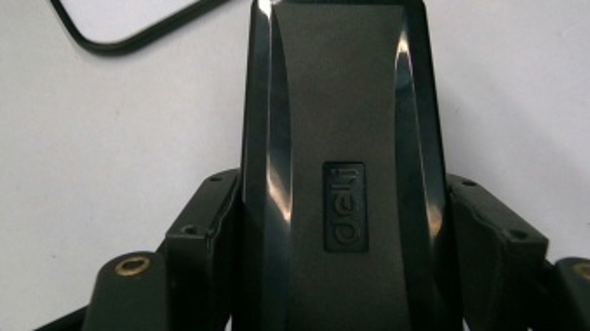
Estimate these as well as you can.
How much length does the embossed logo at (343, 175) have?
1.9 cm
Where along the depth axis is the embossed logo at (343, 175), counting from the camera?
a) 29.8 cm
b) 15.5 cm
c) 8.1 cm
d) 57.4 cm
c
